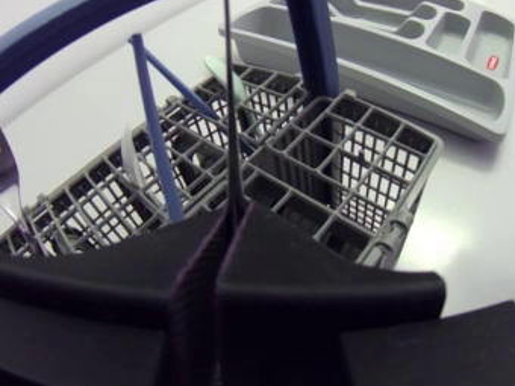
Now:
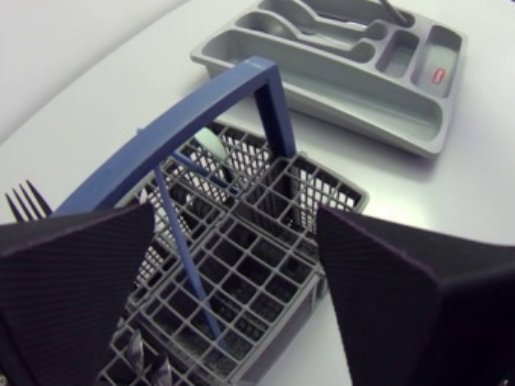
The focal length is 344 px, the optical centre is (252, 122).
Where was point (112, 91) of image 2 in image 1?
[133, 70]
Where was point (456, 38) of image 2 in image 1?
[509, 25]
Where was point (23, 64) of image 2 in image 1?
hidden
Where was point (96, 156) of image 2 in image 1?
[104, 132]
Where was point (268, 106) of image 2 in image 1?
[306, 10]
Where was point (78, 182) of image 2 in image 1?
[80, 157]
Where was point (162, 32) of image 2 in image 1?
[193, 17]
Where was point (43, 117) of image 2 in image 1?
[56, 94]
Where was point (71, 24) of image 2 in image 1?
hidden
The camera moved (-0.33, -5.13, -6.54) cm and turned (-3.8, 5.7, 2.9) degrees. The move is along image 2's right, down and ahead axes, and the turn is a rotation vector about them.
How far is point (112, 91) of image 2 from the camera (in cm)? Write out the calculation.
Match in image 1: (133, 70)
Lens distortion: too large to triangulate
Depth by eye ≈ 54.7 cm
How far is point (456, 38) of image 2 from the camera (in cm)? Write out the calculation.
Match in image 1: (509, 25)
Lens distortion: too large to triangulate
Depth by eye ≈ 48.4 cm
